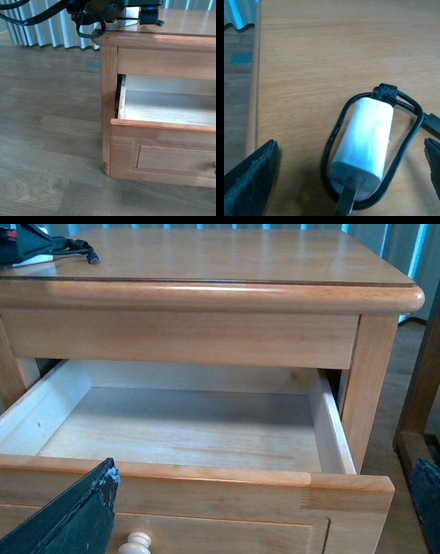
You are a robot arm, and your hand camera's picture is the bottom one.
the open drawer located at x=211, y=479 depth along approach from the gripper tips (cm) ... 10
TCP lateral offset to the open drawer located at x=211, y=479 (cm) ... 2 left
